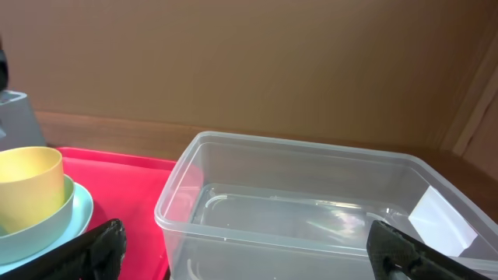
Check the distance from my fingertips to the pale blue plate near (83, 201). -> 311 mm
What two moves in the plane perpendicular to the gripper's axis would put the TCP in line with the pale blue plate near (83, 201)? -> 210 mm left, then 135 mm down
